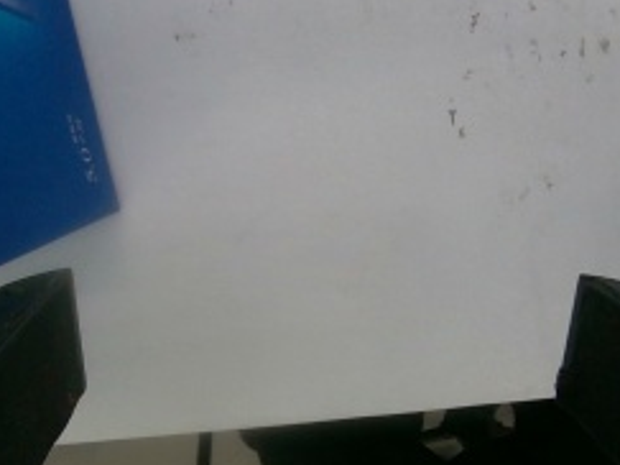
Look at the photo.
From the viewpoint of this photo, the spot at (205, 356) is 31.6cm away.
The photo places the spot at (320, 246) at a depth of 30.2cm.
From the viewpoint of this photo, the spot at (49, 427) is 8.3cm away.
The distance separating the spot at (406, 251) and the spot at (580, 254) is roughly 9.0cm.
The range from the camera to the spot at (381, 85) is 28.4cm.
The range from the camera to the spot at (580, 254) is 30.2cm.
